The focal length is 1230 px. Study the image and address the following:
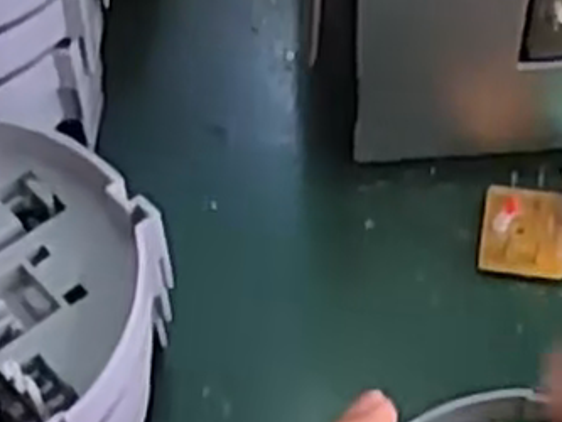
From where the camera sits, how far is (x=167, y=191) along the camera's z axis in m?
0.37

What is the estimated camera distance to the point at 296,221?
0.36 m

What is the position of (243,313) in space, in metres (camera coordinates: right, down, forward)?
(-0.010, 0.028, 0.342)

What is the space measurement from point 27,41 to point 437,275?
5.20 inches

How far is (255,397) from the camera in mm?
326

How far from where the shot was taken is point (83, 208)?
11.99 inches

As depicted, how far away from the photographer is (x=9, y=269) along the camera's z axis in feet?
0.97

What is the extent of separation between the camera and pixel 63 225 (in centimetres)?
30.3

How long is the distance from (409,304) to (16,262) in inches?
4.38

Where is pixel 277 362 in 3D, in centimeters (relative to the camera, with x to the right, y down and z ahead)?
(-0.1, 4.1, 33.4)

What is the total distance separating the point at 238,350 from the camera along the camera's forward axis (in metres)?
0.34

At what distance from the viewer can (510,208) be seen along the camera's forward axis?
35.2cm

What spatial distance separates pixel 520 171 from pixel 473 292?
0.162 ft

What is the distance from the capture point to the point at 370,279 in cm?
34.8

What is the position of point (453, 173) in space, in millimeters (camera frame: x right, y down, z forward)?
(52, -11, 368)

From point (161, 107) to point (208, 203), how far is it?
47 millimetres
